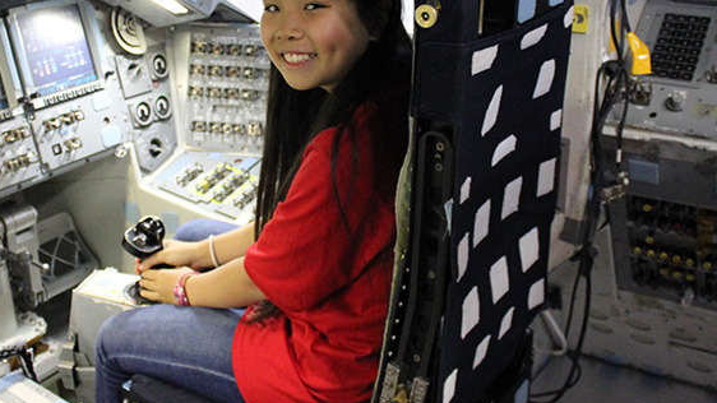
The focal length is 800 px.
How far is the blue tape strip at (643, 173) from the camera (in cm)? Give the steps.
Edge pixels: (627, 168), (659, 174)
Physical size ≈ 11.3 cm
Apparent size = √((659 - 627)² + (174 - 168)²) = 33 px
Depth = focal length · physical size / apparent size = 800 · 11.3 / 33 = 273.9 cm
